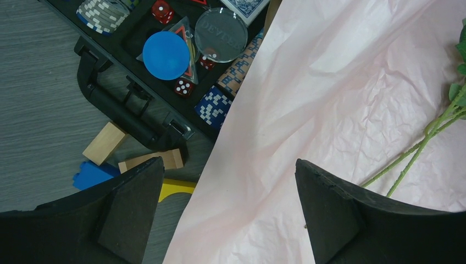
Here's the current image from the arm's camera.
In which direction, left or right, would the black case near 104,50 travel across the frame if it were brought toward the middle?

right

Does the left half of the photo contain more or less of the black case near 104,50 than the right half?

more

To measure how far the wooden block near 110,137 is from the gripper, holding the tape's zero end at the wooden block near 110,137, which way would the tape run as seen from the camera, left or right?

right

